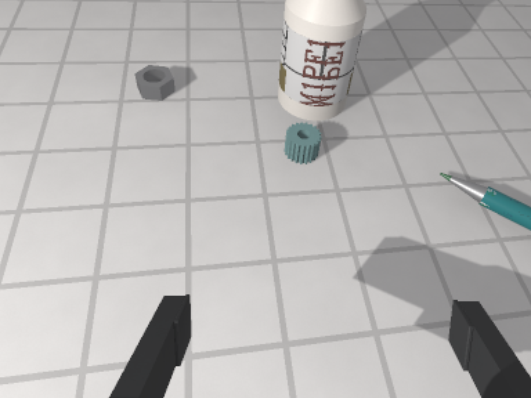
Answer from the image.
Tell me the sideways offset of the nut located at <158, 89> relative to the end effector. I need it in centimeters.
11.5 centimeters to the left, approximately.
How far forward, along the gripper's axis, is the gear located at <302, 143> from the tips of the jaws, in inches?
6.2 inches.
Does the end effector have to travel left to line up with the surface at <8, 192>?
Yes.
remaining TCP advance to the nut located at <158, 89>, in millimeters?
198 millimeters ahead.
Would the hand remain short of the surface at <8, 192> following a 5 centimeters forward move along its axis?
Yes.
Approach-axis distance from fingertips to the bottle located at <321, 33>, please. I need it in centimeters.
Roughly 16.2 centimeters ahead of the tips.
